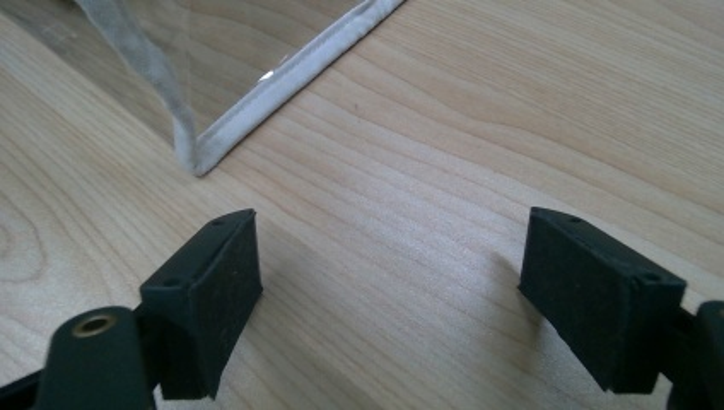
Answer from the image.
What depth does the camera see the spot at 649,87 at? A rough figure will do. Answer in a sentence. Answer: By my estimate, the spot at 649,87 is 6 in from the camera.
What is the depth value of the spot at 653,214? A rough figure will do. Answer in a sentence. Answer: By my estimate, the spot at 653,214 is 5 in from the camera.
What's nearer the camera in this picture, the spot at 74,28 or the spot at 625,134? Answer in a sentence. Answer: In this photo, of the spot at 74,28 and the spot at 625,134, the one closer to the camera is the spot at 625,134.
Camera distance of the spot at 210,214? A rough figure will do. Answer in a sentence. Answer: In camera coordinates, the spot at 210,214 has a depth of 5 in.
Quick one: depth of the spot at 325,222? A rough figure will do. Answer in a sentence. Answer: In camera coordinates, the spot at 325,222 has a depth of 5 in.
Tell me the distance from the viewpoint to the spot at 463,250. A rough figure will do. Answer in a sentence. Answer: The range from the camera to the spot at 463,250 is 4 in.
